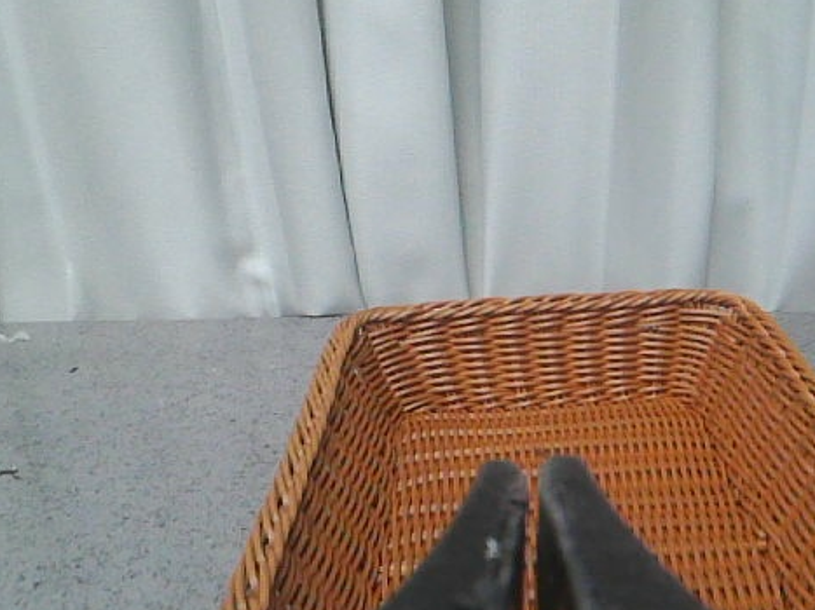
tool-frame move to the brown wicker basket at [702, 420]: right: 10.3 centimeters / down: 15.1 centimeters / forward: 33.1 centimeters
